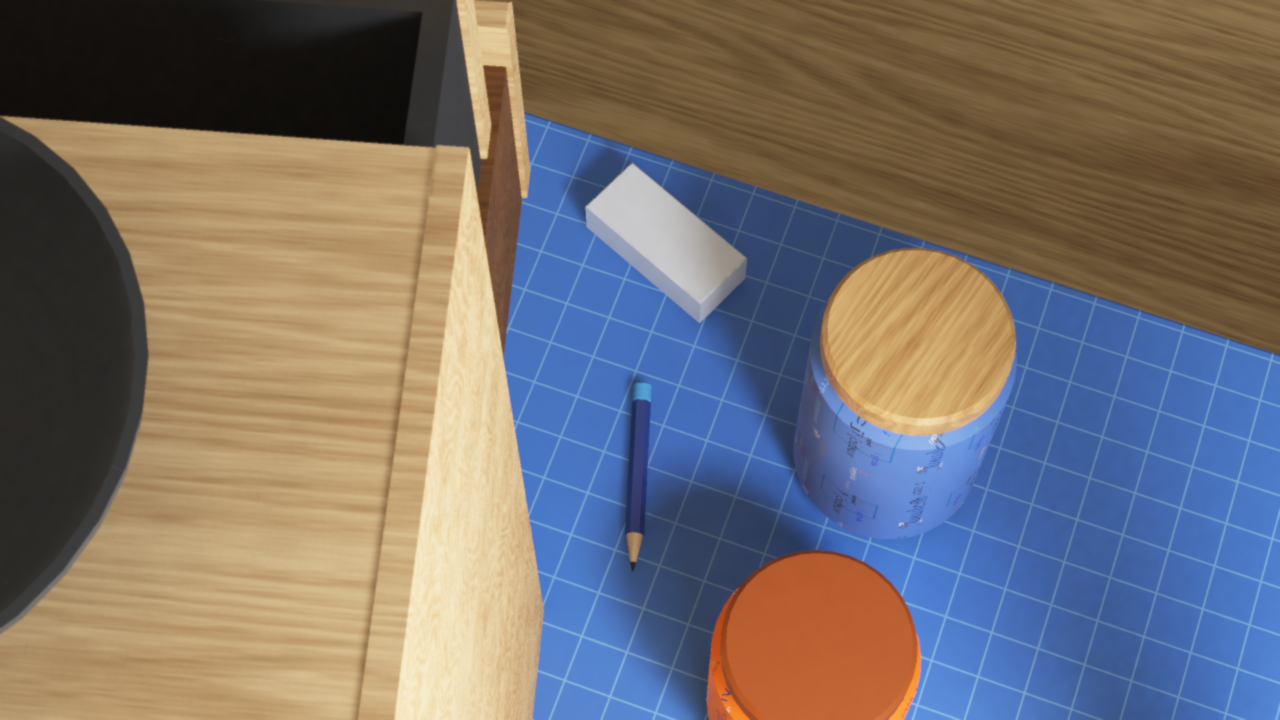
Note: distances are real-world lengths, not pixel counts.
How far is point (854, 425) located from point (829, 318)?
4.2 cm

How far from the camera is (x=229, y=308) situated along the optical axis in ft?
1.732

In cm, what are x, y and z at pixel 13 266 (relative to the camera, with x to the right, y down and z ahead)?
(-15.0, -2.2, 52.1)

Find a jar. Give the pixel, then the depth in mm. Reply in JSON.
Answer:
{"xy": [903, 391], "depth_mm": 817}

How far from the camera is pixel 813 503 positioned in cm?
93.6

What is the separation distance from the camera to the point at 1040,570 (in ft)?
3.054

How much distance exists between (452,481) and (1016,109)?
4.513 ft

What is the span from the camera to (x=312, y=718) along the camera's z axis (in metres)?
0.489

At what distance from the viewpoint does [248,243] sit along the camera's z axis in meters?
0.535

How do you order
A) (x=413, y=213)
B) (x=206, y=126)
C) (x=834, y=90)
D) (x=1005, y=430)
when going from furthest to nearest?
(x=834, y=90)
(x=1005, y=430)
(x=206, y=126)
(x=413, y=213)

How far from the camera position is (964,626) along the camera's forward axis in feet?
3.023

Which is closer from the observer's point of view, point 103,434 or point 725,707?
point 103,434

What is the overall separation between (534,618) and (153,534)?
0.382 meters

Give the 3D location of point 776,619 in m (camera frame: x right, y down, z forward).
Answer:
(0.052, 0.099, 0.825)

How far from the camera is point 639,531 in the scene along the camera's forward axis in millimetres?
930

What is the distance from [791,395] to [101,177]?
1.543 ft

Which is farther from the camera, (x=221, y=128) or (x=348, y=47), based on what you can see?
(x=221, y=128)

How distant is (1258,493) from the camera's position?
0.944 m
